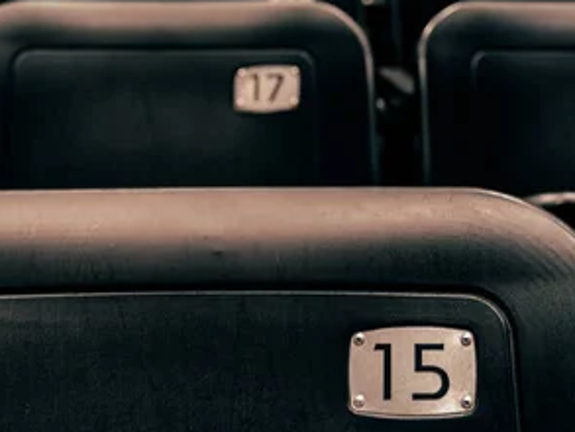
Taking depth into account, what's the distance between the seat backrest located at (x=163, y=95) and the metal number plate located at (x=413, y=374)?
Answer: 0.79 meters
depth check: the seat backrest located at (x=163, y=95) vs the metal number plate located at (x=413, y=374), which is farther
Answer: the seat backrest
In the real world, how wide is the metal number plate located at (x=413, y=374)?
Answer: 0.08 meters
